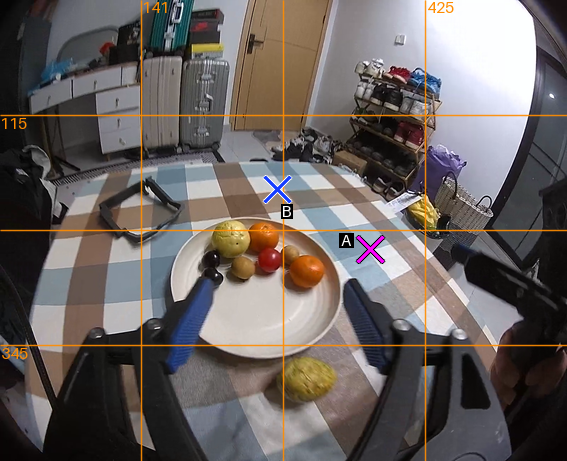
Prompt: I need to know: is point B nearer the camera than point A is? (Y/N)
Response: N.

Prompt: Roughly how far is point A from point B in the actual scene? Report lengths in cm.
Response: 25.4 cm.

